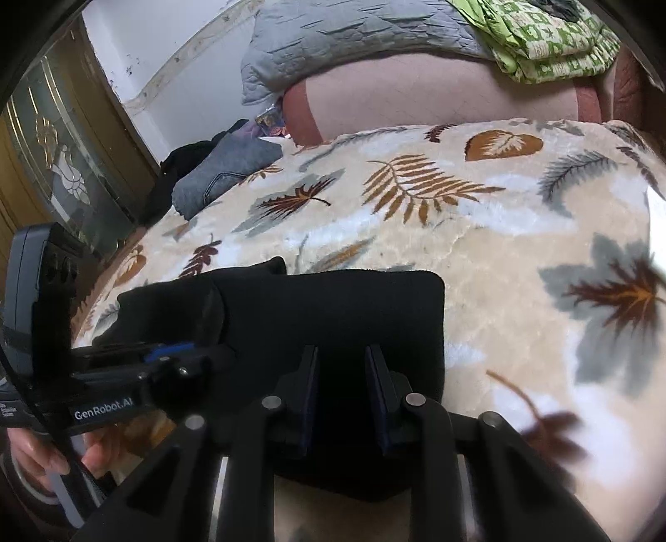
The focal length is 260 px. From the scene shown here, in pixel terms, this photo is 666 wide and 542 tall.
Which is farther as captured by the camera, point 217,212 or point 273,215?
point 217,212

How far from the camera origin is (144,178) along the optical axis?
0.900 m

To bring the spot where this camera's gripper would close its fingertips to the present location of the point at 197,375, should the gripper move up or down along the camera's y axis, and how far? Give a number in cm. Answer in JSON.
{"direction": "down", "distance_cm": 2.1}

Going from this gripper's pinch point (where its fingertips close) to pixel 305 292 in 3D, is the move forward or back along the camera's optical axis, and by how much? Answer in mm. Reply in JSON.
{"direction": "forward", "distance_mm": 37}

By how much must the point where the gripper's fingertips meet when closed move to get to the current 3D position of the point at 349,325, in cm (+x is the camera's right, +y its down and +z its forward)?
(0.4, -1.5, 1.4)

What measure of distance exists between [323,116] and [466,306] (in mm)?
541

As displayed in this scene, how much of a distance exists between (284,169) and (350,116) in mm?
201

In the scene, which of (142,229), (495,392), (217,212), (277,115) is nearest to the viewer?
(495,392)

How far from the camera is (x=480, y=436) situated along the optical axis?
62 millimetres

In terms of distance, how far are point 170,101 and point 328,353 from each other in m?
1.308

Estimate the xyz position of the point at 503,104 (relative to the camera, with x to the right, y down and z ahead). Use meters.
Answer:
(0.333, -0.372, 0.340)

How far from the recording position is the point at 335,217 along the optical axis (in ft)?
0.876

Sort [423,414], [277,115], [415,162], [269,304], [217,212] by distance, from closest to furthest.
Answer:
[423,414], [269,304], [415,162], [217,212], [277,115]

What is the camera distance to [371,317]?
142 millimetres

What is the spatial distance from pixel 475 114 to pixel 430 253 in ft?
1.424

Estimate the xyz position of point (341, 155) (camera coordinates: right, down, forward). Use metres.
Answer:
(0.003, -0.222, 0.391)

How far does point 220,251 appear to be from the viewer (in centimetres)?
31.0

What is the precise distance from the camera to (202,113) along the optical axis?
2.600ft

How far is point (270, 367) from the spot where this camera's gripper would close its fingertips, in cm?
4.8

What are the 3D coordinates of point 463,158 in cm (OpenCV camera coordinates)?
(15.9, -16.4, 27.0)

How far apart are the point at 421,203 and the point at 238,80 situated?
0.934 metres

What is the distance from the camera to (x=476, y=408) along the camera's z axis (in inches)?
4.34

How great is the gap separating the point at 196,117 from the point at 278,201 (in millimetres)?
940

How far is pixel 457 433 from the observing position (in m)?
0.066

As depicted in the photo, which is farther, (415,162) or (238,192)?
(238,192)

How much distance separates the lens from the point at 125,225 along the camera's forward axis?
33.61 inches

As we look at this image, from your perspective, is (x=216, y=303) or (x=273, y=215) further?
(x=273, y=215)
